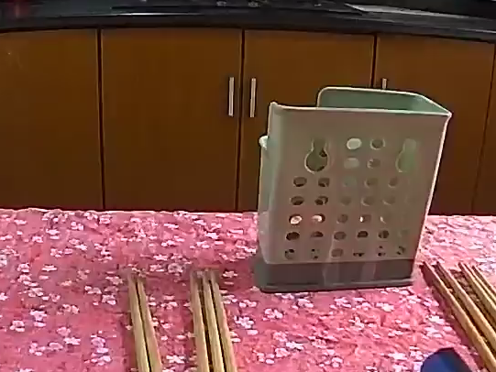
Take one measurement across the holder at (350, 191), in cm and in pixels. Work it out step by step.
Physical size: about 15.6 cm
Edges: (348, 288), (357, 87)
Size in pixels = sqrt((357 - 348)^2 + (288 - 87)^2) = 201 px
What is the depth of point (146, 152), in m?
1.539
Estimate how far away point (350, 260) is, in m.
0.413
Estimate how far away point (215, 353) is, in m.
0.339
